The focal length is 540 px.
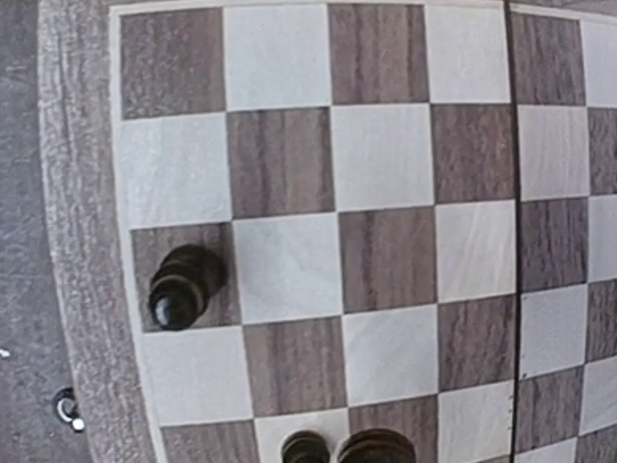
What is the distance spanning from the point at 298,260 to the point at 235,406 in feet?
0.161

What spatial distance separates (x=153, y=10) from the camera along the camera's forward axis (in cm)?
14.1

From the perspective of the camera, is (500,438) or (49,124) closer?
(49,124)

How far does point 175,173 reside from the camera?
14.8 centimetres

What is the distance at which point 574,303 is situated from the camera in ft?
0.555

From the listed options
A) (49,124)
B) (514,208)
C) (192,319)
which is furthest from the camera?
(514,208)

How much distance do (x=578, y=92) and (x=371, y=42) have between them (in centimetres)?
7.3

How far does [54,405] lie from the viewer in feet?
0.572

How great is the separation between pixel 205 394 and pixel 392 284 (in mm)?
66

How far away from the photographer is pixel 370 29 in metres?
0.149

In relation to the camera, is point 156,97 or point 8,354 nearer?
point 156,97

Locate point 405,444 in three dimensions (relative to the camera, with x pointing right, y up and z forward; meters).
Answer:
(0.019, -0.044, 0.103)

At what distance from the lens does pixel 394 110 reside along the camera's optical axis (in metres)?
0.153

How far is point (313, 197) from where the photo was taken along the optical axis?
0.504 feet

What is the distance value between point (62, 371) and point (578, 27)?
215 millimetres

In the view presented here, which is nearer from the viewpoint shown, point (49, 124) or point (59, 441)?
point (49, 124)

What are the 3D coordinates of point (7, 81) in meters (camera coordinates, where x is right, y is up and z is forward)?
(-0.104, 0.050, 0.160)

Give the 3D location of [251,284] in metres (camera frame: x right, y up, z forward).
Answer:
(-0.016, -0.015, 0.154)

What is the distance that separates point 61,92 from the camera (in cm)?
14.1

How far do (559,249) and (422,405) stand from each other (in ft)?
0.225

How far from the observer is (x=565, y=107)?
0.526ft

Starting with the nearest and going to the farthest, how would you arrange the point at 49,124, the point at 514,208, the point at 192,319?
the point at 192,319 → the point at 49,124 → the point at 514,208
